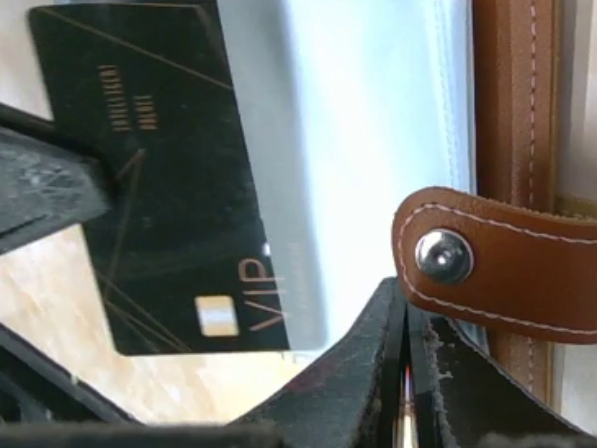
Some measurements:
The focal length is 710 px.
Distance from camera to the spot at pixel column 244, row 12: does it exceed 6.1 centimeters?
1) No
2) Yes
2
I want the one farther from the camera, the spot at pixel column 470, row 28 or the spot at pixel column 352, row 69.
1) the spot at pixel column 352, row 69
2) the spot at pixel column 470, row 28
1
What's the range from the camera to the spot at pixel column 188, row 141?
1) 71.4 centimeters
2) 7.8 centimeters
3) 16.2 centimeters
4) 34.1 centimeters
3
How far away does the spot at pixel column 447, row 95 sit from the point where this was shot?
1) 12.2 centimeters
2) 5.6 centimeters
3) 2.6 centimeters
1
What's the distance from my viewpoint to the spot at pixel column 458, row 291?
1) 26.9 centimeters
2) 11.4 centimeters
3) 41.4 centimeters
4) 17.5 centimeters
2
